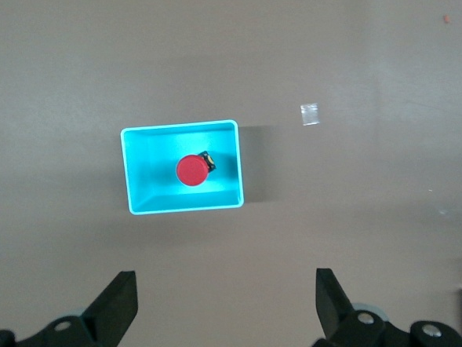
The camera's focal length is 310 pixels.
Q1. sideways offset the red button vs gripper
A1. 5.5 cm to the left

Q2. If I'm looking through this camera, how far away is the red button?
A2. 36.6 cm

Q3. Along the approach vector, what's the offset from the TCP to the cyan plastic tray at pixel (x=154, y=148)?
A3. 28.2 cm

Q4. The cyan plastic tray is the target. How far do I shift sideways and vertically to align?
A4. 12.4 cm to the left and 5.7 cm up

